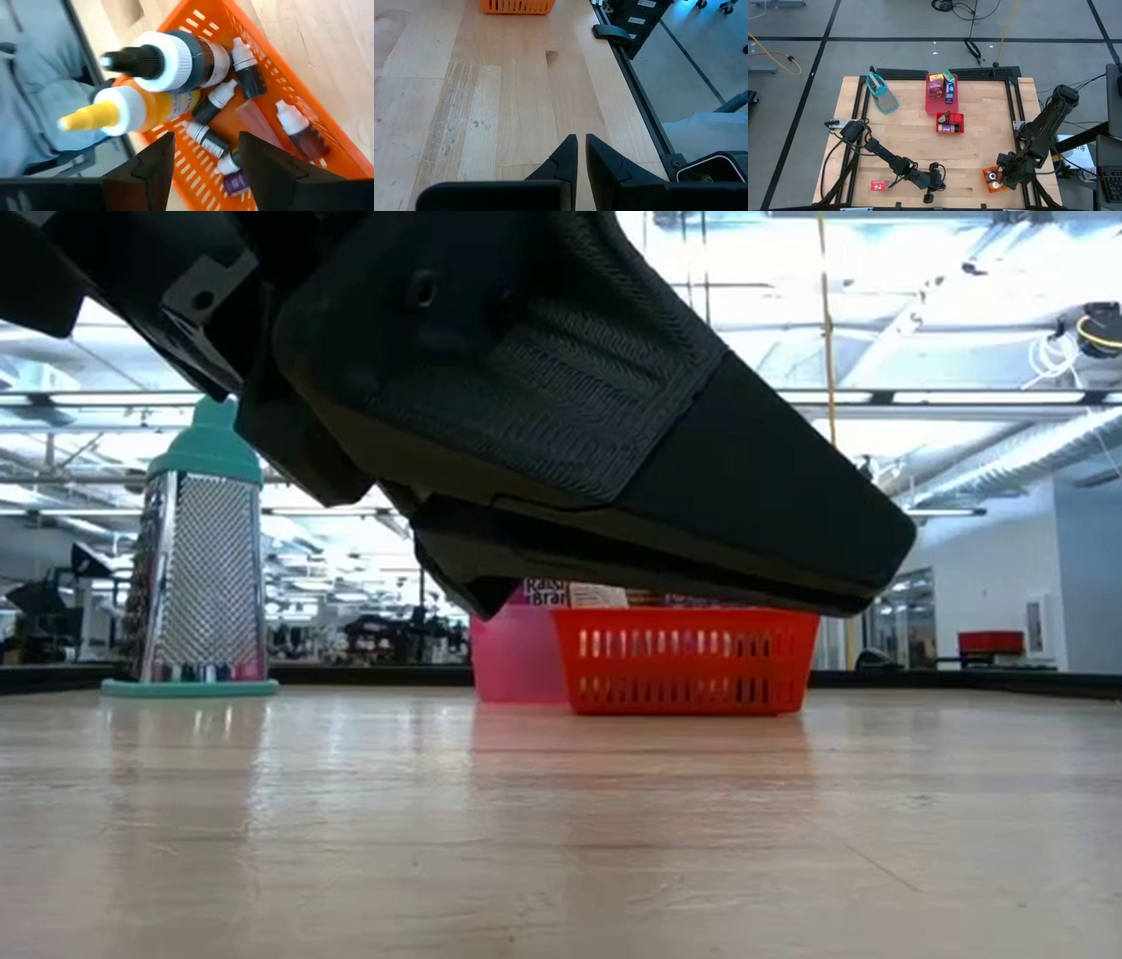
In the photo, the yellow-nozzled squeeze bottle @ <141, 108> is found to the left of the gripper.
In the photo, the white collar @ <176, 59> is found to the left of the gripper.
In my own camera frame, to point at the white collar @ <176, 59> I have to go up.
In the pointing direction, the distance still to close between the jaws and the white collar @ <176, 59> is 0.7 cm.
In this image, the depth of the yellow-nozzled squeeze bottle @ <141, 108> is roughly 11.0 cm.
